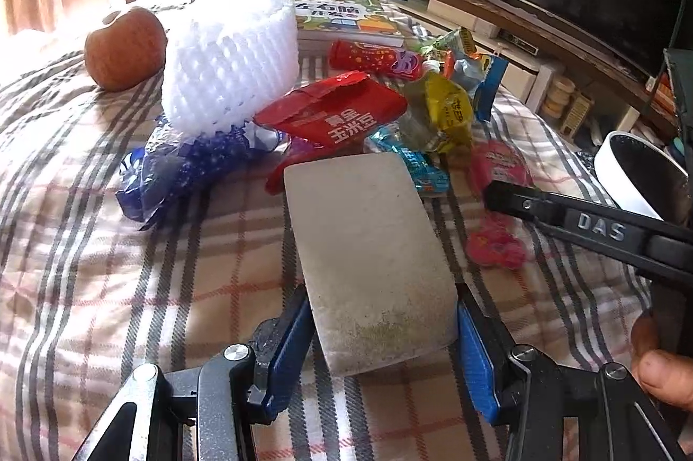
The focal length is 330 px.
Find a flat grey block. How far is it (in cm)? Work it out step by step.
Location: (366, 258)
Edges: (303, 275), (439, 241)
Size in pixels = sqrt((439 - 303)^2 + (275 - 241)^2) = 140 px
True size ≈ 4.7 cm
Depth = focal length * true size / size in pixels = 330 * 4.7 / 140 = 11.1 cm
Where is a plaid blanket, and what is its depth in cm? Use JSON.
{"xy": [104, 284], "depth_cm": 11.9}
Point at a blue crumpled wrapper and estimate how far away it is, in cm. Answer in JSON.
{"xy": [182, 173], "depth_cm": 13.6}
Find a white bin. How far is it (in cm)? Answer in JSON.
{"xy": [638, 173], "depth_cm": 33.2}
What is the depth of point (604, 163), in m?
0.258
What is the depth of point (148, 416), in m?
0.048
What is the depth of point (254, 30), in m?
0.119
